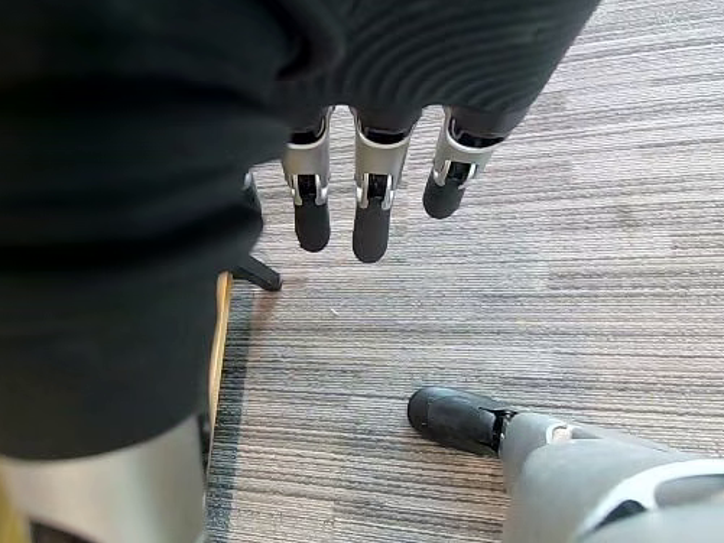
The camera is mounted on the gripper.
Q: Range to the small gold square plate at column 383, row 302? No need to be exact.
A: I'd need a view that shows the small gold square plate, and this one doesn't.
